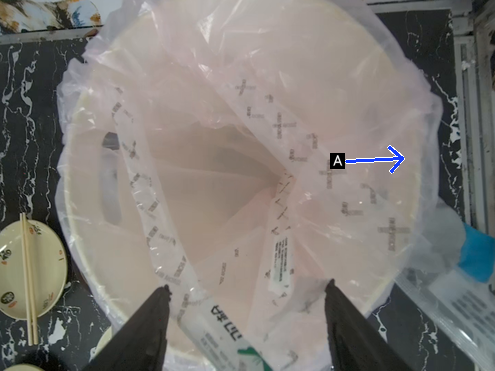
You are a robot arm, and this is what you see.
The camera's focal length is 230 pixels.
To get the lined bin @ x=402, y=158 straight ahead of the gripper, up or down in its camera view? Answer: up
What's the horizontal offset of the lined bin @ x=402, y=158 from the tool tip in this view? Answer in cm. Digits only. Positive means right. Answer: 7.5
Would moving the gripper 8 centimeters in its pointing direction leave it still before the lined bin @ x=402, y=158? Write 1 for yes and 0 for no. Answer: 0
